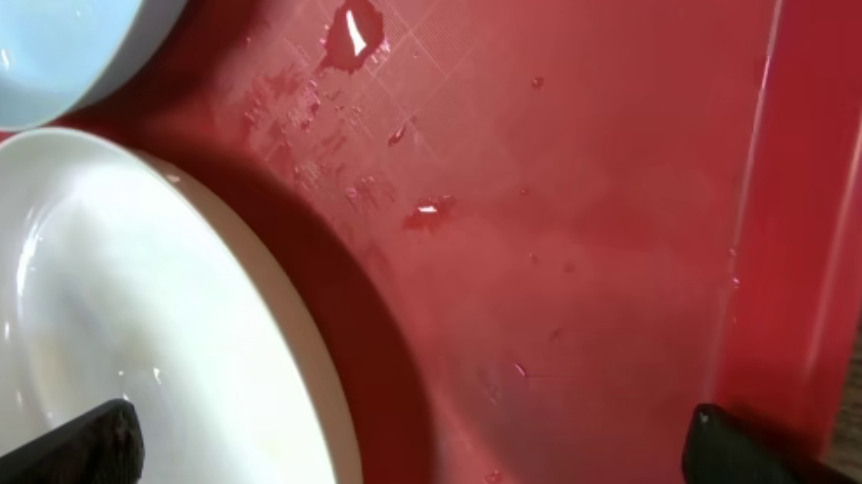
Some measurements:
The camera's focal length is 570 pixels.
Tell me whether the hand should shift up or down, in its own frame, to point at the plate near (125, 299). down
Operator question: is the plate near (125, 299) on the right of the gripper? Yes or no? no
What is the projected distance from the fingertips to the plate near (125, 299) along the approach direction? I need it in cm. 7.8
